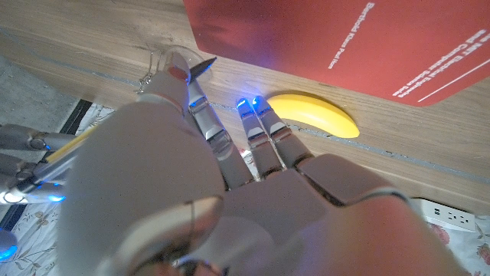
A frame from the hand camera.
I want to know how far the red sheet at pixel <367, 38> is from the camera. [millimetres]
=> Around 125 mm
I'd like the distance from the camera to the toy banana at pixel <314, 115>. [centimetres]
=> Around 24.8 cm
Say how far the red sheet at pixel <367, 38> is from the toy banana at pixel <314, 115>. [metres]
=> Around 0.129 m
